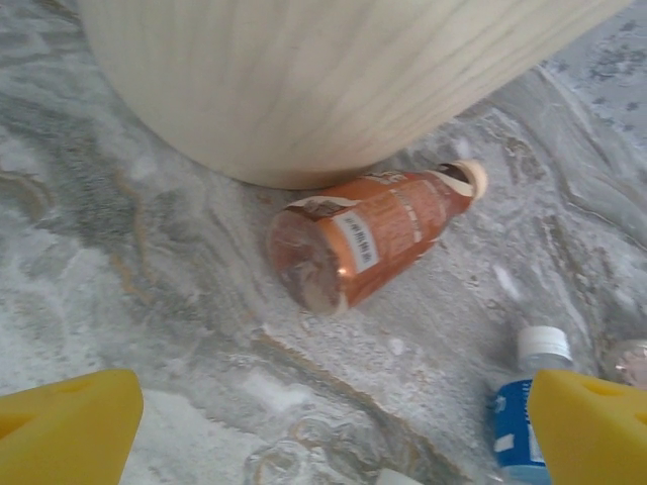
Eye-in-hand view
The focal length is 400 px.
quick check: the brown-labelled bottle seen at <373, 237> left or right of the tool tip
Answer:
right
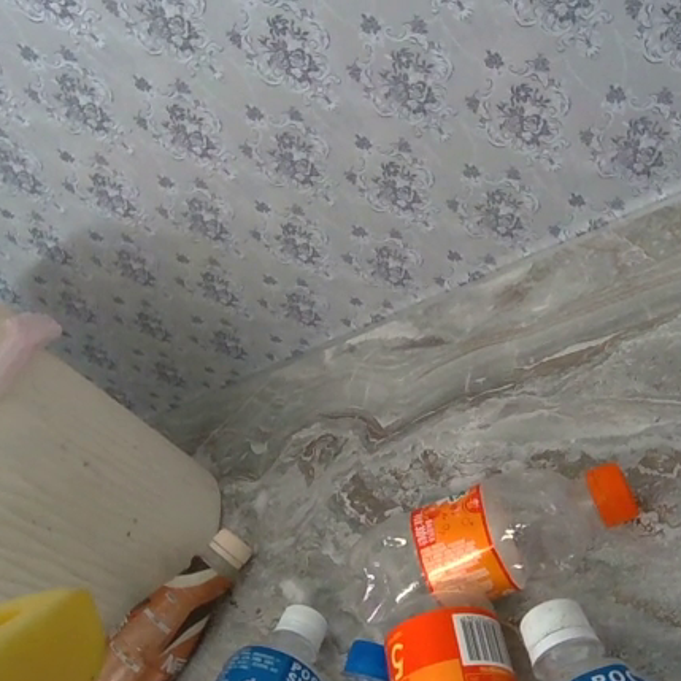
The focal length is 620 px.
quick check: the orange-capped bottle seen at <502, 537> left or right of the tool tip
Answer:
right
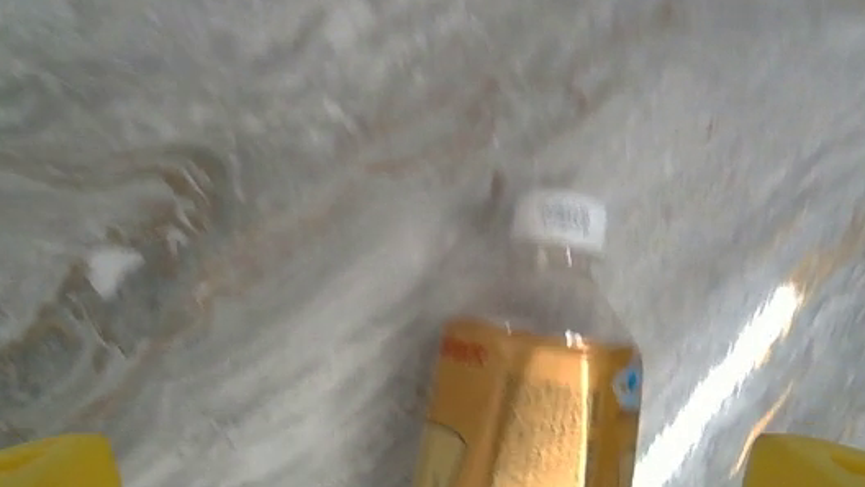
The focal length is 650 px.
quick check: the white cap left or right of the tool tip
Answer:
right
